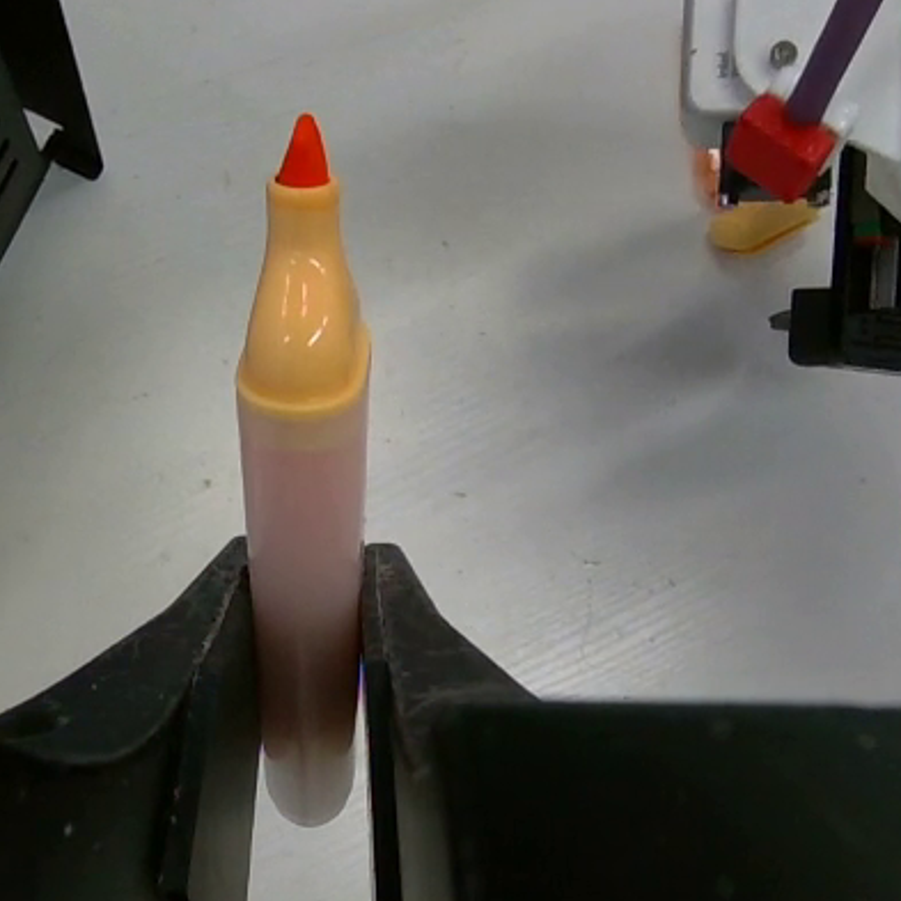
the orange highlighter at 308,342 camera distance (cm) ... 9
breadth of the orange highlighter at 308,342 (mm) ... 15
